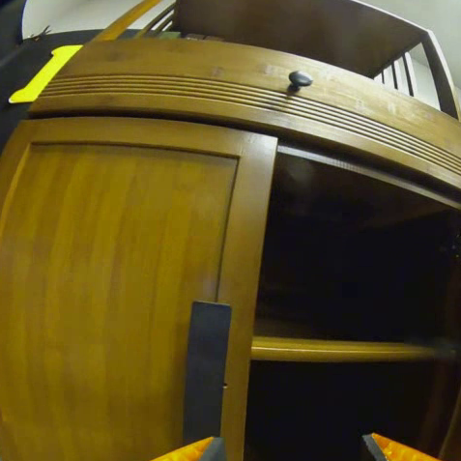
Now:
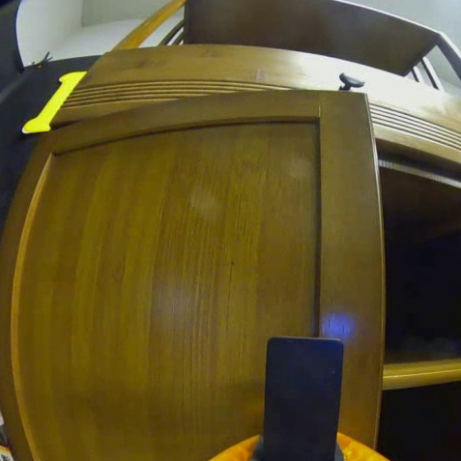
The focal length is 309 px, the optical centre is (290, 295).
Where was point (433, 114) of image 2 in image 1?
[382, 114]
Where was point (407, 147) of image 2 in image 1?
[347, 145]
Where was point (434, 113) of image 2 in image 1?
[384, 113]
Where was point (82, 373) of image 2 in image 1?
[42, 330]
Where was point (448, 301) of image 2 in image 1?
[386, 287]
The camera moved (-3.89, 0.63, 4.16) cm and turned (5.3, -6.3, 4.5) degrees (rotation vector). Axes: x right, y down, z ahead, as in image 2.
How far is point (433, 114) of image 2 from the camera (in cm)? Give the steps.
Match in image 1: (382, 114)
Lens distortion: too large to triangulate
Depth by eye ≈ 27.5 cm
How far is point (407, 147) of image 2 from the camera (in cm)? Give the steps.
Match in image 1: (347, 145)
Lens distortion: too large to triangulate
Depth by eye ≈ 25.8 cm
